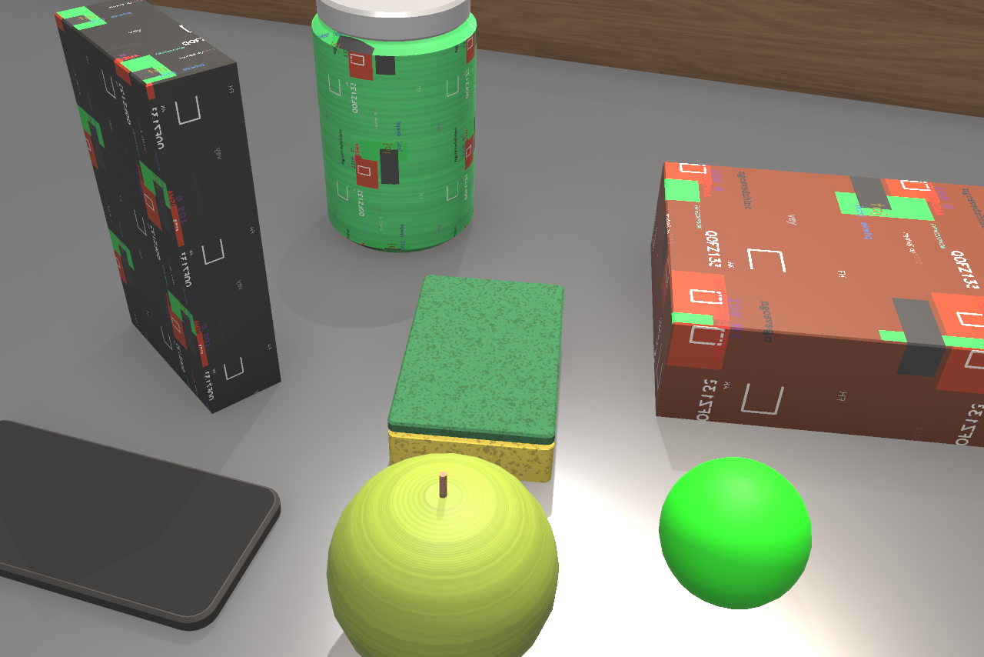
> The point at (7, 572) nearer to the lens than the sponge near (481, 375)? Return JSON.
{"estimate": true}
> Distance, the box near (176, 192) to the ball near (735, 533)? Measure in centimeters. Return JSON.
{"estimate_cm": 24.8}
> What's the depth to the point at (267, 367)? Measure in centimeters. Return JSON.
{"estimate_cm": 47.0}
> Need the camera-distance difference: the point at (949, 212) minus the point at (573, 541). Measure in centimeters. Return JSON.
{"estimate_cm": 10.3}
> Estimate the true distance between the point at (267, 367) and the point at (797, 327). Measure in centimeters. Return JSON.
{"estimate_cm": 24.3}
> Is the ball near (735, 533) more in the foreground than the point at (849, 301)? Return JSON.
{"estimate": true}
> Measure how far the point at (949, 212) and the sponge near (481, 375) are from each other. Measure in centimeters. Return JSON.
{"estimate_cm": 26.3}
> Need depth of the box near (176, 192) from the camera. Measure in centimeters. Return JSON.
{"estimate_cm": 39.0}
